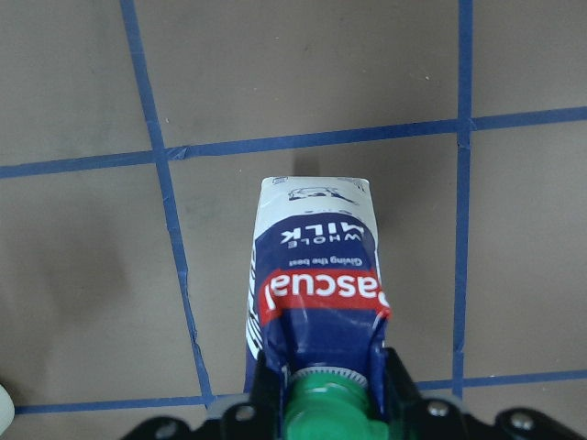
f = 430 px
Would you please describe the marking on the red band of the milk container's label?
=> The red band has the brand name "Pascual" in white letters, which appears upside down.
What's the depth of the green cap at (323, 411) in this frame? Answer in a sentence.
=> The green cap at (323, 411) sits about 0.133 m away.
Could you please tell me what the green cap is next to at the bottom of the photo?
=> The black gripper fingers
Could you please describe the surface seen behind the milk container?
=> A grey surface with blue grid lines
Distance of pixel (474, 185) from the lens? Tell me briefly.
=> 0.334 m from the camera.
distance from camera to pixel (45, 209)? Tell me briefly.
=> Around 0.352 m.
